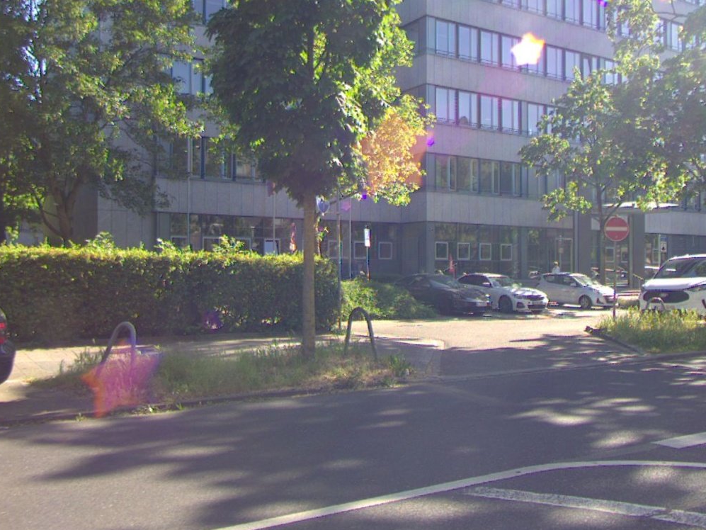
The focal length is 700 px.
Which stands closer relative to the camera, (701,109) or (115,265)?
(115,265)

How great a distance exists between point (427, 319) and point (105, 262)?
9.99m

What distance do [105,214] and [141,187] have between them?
232 inches

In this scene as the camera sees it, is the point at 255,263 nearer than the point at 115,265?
No

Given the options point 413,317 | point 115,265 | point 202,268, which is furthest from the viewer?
point 413,317

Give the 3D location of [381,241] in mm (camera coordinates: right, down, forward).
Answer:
(1692, -1398, 43940)

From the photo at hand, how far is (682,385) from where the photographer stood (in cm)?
911

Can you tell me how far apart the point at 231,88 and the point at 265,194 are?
27104mm

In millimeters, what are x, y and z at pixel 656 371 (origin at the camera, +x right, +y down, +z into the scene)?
(4255, 1444, 10350)

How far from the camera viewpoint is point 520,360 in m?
11.5

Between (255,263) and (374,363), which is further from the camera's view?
(255,263)

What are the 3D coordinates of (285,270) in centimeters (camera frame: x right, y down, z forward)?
(-143, 10, 1455)

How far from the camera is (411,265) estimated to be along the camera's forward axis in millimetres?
40636

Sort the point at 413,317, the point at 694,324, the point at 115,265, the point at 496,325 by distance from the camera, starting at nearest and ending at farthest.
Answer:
1. the point at 115,265
2. the point at 694,324
3. the point at 496,325
4. the point at 413,317

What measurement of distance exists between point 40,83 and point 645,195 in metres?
29.9

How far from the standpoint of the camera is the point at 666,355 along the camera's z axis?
12357 millimetres

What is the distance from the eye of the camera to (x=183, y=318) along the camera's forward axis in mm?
13423

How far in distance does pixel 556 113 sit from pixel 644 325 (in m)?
21.4

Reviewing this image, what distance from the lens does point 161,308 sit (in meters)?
13.2

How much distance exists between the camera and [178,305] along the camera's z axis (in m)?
14.1

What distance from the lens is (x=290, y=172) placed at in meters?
9.49

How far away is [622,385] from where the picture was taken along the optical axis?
8.94 metres

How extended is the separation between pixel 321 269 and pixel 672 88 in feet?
33.6
